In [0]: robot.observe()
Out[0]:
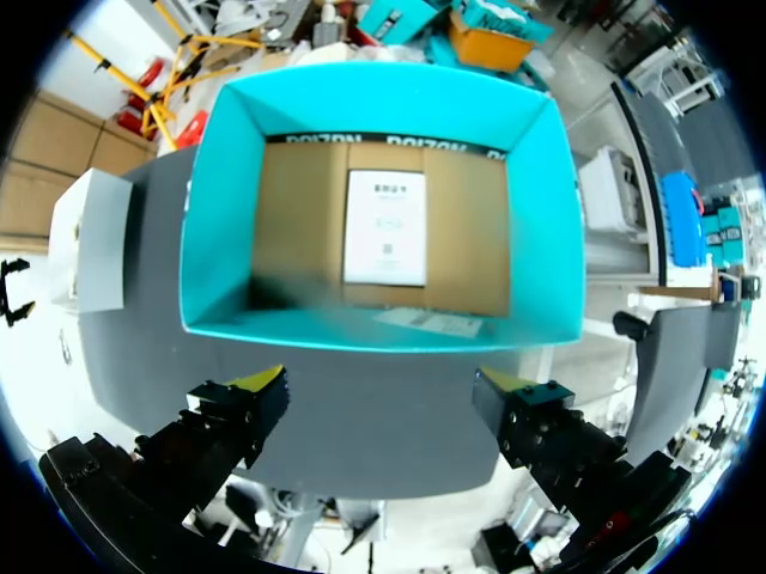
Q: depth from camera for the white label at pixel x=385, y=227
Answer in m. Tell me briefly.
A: That's 0.347 metres.
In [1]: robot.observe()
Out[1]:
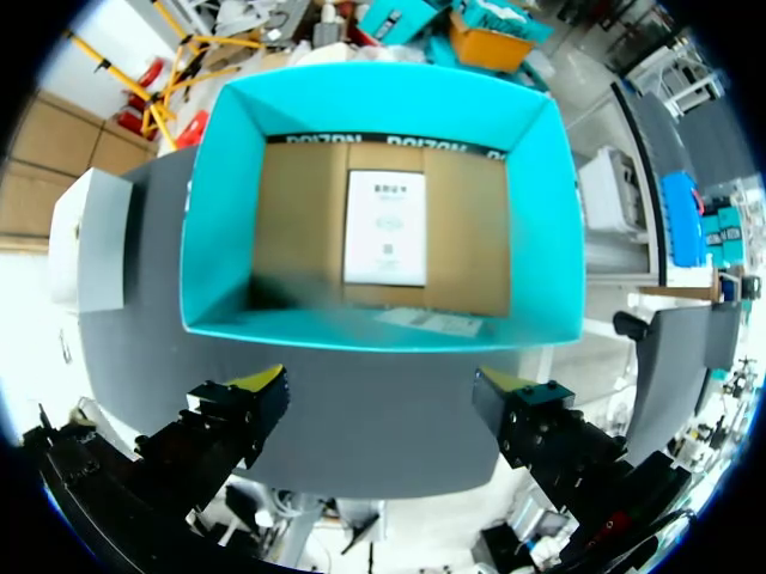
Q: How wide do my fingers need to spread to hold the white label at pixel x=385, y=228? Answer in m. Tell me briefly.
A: Just about 0.110 metres.
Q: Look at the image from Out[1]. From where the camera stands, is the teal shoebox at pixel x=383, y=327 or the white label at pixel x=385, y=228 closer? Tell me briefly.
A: The teal shoebox is in front.
